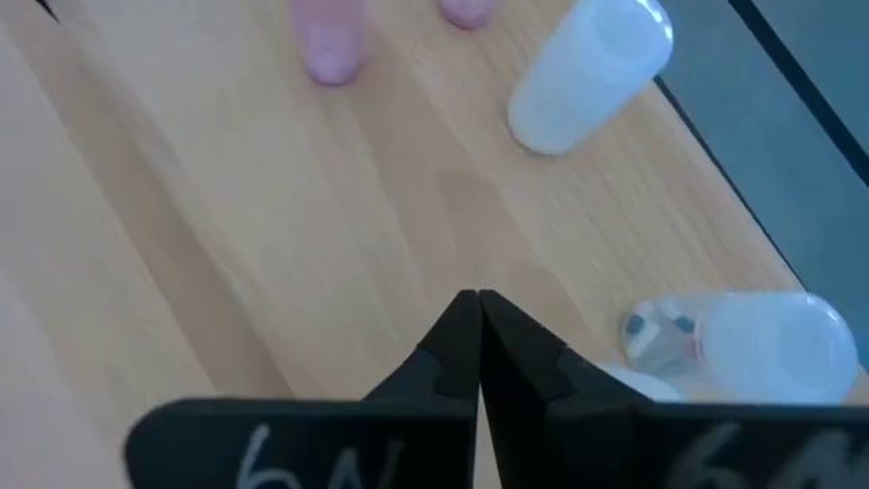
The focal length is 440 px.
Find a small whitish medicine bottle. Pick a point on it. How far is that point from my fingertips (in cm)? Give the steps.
Where the fingertips would meet: pixel (472, 314), depth ≈ 10.9 cm
Small whitish medicine bottle: pixel (604, 53), depth ≈ 12.7 cm
Forward = object depth - fingertip depth = 12.7 - 10.9 = 1.8 cm
Right of the fingertips ≈ 4.1 cm
Down from the fingertips ≈ -7.3 cm
Distance = sqrt(forward^2 + right^2 + down^2) = sqrt(1.8^2 + 4.1^2 + (-7.3)^2) = 8.6 cm
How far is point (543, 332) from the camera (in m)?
0.08
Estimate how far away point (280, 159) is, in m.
0.17
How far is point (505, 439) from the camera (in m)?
0.08
